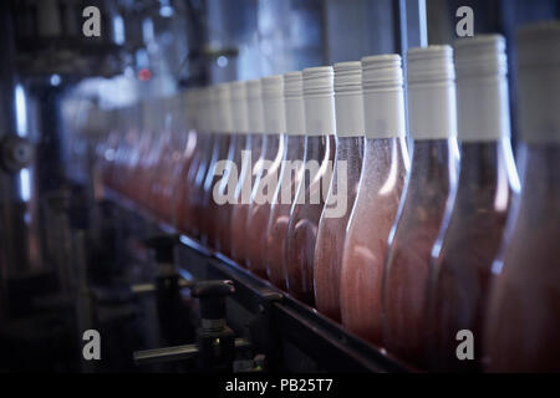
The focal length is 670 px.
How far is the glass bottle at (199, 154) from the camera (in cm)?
110.9
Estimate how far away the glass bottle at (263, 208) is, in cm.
78.9
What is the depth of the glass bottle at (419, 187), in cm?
48.7
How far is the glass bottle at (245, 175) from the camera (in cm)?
85.6
